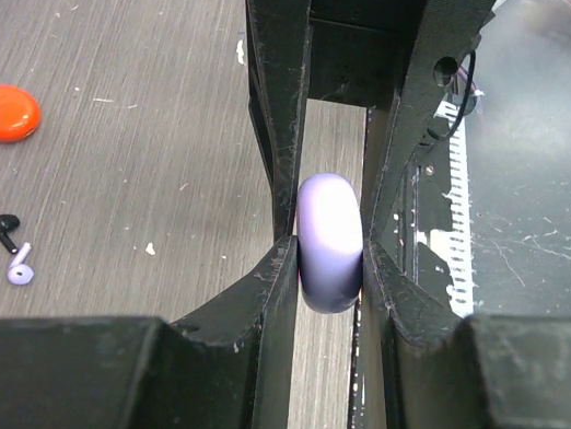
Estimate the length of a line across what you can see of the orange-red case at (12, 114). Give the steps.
Actual span ≈ 4.9 cm
Edge pixels: (12, 85), (12, 142)
Span in pixels = 142 − 85 = 57 px
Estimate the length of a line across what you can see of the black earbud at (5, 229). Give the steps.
Actual span ≈ 2.5 cm
Edge pixels: (4, 245), (8, 214)
Span in pixels = √((8 − 4)² + (245 − 214)²) = 31 px
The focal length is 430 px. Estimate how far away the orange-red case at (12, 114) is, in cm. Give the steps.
Distance = focal length × actual span ÷ span in pixels = 430 × 4.9 ÷ 57 = 37.0 cm
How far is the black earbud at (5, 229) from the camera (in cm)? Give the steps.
Distance = focal length × actual span ÷ span in pixels = 430 × 2.5 ÷ 31 = 34.7 cm
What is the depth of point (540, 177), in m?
0.539
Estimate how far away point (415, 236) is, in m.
0.453
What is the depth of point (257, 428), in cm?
7.3
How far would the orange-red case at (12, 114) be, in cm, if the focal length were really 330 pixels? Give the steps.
Distance = focal length × actual span ÷ span in pixels = 330 × 4.9 ÷ 57 = 28.4 cm
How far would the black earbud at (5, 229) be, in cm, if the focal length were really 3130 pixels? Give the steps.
Distance = focal length × actual span ÷ span in pixels = 3130 × 2.5 ÷ 31 = 252.4 cm
